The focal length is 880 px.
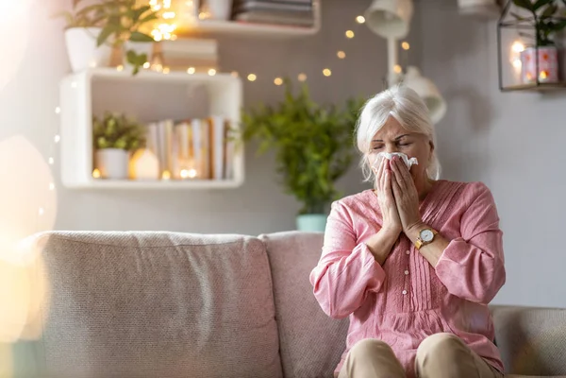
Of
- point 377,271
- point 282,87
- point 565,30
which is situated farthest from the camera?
point 282,87

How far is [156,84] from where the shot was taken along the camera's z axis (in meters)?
3.69

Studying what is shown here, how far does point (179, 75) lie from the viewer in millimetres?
3479

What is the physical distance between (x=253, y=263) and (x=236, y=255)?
56 mm

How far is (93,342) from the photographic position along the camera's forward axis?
2.30 meters

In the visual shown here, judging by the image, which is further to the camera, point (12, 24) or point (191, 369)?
point (12, 24)

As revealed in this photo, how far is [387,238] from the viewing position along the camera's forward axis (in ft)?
7.72

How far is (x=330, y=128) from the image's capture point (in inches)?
145

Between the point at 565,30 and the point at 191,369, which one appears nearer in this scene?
the point at 191,369

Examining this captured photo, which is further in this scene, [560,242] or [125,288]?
[560,242]

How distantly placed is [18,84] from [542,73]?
2.03 meters

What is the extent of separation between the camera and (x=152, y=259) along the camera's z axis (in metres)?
2.48

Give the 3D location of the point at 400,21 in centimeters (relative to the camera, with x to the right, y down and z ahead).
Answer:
(52, -73, 384)

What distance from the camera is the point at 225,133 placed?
3564mm

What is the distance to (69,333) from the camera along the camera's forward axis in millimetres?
2283

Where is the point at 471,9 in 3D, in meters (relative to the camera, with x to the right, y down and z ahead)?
(0.78, -0.74, 3.62)

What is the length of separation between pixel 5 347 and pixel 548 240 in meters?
2.21

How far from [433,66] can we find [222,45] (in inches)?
40.2

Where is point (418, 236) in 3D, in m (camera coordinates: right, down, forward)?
(0.36, 0.13, 2.33)

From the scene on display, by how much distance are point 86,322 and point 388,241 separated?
0.83 meters

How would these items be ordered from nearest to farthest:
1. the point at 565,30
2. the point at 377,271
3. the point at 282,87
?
1. the point at 377,271
2. the point at 565,30
3. the point at 282,87

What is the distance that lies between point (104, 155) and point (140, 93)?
1.43 feet

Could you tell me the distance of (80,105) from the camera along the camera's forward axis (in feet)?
10.9
